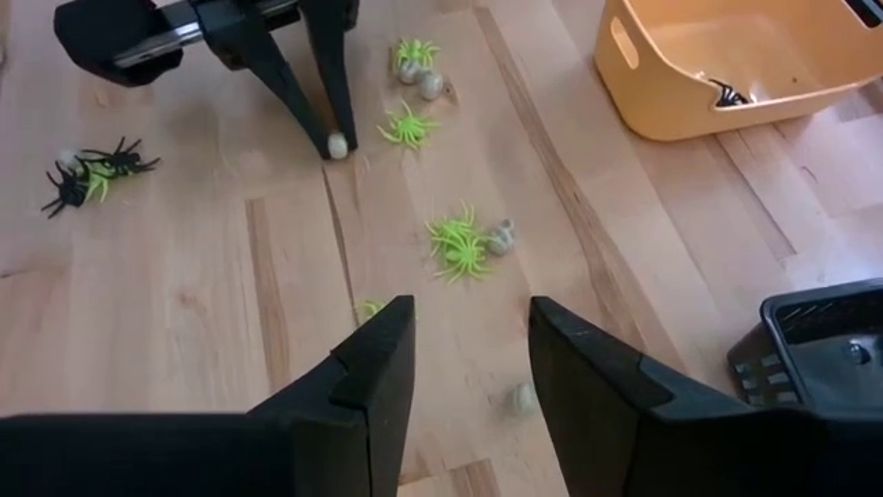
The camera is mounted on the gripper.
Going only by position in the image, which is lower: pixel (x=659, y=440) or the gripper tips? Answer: pixel (x=659, y=440)
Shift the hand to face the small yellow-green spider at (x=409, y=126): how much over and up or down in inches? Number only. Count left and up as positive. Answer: (+1.1, +1.1)
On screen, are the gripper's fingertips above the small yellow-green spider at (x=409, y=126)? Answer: no
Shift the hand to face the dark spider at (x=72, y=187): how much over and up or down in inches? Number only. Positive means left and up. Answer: (+8.1, +0.0)
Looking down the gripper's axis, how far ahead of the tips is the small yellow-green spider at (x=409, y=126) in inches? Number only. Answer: 6.7
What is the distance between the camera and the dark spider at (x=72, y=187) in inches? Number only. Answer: 9.3
